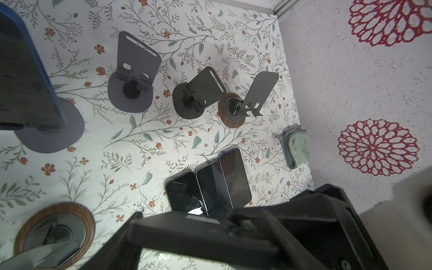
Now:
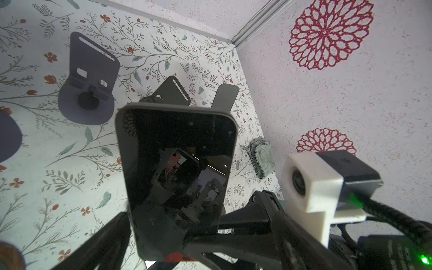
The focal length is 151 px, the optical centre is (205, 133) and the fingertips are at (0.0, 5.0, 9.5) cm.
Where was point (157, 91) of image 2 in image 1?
[193, 81]
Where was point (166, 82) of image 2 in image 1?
[203, 73]
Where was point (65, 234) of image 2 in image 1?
[120, 203]
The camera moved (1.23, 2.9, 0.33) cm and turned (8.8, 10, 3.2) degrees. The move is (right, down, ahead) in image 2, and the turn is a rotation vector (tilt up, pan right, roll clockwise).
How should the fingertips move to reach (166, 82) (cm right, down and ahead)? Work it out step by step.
In image 1: (203, 73)
Lens distortion: small
With the camera's turn undone = (203, 73) rotated by (-8.8, -10, -3.2) degrees = (174, 99)
Disparity in y = 99 - 82 = 17 px
Pixels from centre = 99 - 133 = -34 px
Depth = (focal length * move down - pixels from centre * move ahead) / disparity = (151 * 2.9 - (-34) * 0.33) / 17 = (437.9 - (-11.22)) / 17 = 449.12 / 17 = 26.4 cm
Right of the camera: about -6.8 cm
Down from the camera: about -8.3 cm
Offset = (right, down, depth) - fingertips = (-6.8, -8.3, 26.4) - (0.0, 5.0, 9.5) = (-6.8, -13.3, 16.9) cm
Between the fingers? no
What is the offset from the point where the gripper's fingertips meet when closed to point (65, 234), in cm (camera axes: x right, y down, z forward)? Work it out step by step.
In image 1: (120, 203)
Lens distortion: small
With the camera's turn undone = (120, 203) rotated by (-8.8, -10, -3.2) degrees = (76, 253)
Disparity in y = 253 - 234 = 19 px
Pixels from centre = 253 - 133 = 120 px
Depth = (focal length * move down - pixels from centre * move ahead) / disparity = (151 * 2.9 - 120 * 0.33) / 19 = (437.9 - 39.6) / 19 = 398.3 / 19 = 21.0 cm
Right of the camera: about -19.5 cm
Down from the camera: about 13.3 cm
Offset = (right, down, depth) - fingertips = (-19.5, 13.3, 21.0) - (0.0, 5.0, 9.5) = (-19.5, 8.3, 11.5) cm
Between the fingers? no
